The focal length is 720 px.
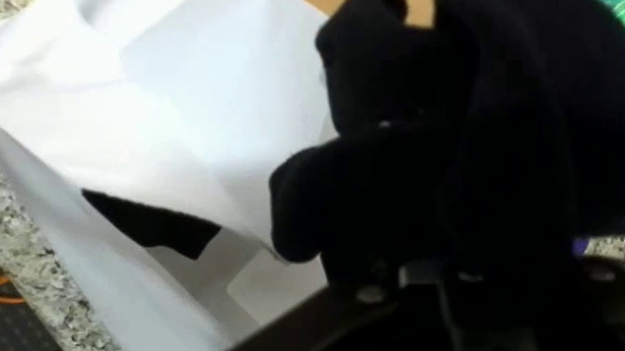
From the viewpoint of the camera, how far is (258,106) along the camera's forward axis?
25.2 centimetres

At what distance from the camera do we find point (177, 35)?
32.8cm

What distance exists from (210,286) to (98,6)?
218 millimetres

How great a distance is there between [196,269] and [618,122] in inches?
17.37

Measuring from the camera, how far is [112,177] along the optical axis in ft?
0.660

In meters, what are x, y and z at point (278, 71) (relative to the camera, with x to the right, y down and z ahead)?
(-0.012, -0.037, 0.259)

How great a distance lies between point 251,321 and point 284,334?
0.340 metres

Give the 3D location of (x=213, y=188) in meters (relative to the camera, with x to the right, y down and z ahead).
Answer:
(-0.028, 0.004, 0.210)

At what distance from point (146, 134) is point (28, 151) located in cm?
3.8

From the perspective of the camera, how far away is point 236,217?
0.198 m

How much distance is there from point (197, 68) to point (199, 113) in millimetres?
37

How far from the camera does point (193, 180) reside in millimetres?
212

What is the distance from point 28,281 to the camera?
509 millimetres

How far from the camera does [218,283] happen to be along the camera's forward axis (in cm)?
51.9

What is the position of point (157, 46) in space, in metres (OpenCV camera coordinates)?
(-0.069, -0.058, 0.331)

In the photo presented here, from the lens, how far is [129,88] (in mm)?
304

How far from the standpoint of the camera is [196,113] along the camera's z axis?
267mm
